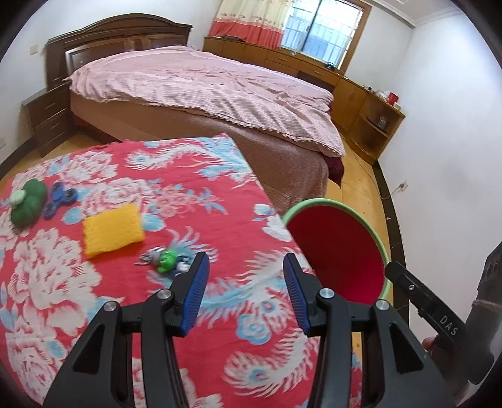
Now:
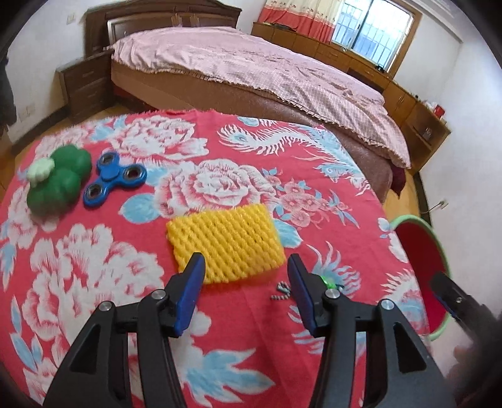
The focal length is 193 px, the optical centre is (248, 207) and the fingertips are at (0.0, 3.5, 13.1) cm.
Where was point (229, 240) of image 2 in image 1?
[110, 228]
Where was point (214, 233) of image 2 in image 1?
[104, 225]
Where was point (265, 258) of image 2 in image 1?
[129, 237]
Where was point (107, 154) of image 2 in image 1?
[56, 184]
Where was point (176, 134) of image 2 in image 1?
[98, 164]
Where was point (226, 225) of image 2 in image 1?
[110, 219]
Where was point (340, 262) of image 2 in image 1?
[197, 241]
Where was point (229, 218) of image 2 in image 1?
[112, 215]
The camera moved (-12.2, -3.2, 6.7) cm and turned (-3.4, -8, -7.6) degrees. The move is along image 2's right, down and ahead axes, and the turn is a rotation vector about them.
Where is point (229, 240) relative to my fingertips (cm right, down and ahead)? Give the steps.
Same point in image 1: (110, 228)
Lens distortion: too large to triangulate
Depth: about 13.9 cm
Right of the camera = (x - centre x) * depth / focal length = (229 - 248) * 13.9 / 193 = -1.4 cm
Down from the camera = (y - centre y) * depth / focal length = (240 - 207) * 13.9 / 193 = 2.4 cm
From the fingertips = (right, down, depth) - fingertips = (-1.4, 2.4, 13.9) - (0.0, 3.5, 13.1) = (-1.4, -1.1, 0.8) cm
Would the fingertips close on that exact spot? maybe
